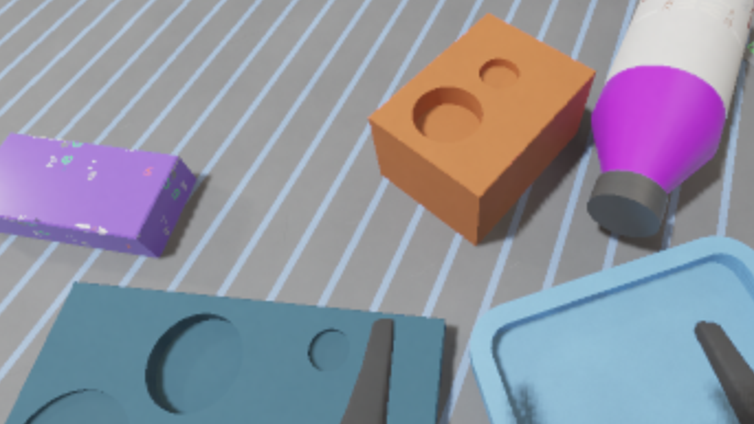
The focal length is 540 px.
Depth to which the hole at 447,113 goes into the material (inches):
0.5
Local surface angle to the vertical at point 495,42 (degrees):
90
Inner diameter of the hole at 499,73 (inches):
0.7
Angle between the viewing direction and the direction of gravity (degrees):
29
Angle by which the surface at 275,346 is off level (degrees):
0
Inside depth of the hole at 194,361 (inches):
0.4
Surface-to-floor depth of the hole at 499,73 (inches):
0.2
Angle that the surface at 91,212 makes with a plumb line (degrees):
90
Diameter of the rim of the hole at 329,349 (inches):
0.7
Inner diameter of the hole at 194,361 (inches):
1.5
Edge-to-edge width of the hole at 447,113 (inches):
1.2
